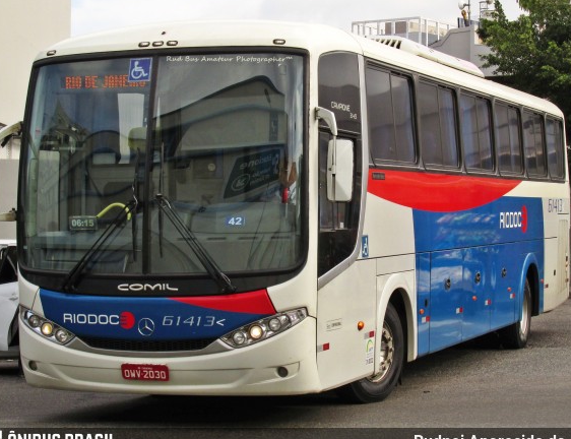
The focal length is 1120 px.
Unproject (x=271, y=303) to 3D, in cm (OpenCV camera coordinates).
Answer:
(-10, 62, 837)

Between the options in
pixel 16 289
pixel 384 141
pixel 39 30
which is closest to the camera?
pixel 384 141

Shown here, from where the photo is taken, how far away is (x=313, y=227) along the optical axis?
8.59 metres

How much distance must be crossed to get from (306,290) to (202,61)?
77.9 inches

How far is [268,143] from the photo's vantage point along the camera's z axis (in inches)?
339

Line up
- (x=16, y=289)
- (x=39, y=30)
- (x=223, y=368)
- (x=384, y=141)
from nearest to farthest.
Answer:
(x=223, y=368) < (x=384, y=141) < (x=16, y=289) < (x=39, y=30)

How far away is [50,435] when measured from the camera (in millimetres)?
8775

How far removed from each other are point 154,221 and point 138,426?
179 centimetres

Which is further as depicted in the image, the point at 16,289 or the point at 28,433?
the point at 16,289

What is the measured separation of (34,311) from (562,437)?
13.8ft

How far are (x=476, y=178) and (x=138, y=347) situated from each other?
5607 mm

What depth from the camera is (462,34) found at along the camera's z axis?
5008cm

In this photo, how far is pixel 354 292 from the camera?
9.41 meters

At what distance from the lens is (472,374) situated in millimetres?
12479

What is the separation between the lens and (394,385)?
34.5 ft

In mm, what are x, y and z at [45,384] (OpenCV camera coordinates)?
(-1906, 1309, 8928)

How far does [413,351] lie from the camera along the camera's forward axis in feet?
35.6

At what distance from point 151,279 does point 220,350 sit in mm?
750

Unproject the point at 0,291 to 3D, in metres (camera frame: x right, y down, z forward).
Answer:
(-3.32, 0.84, 13.12)

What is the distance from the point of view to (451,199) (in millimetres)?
11964

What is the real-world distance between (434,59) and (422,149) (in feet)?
5.43

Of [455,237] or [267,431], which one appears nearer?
[267,431]

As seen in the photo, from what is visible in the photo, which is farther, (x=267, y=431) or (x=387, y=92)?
(x=387, y=92)
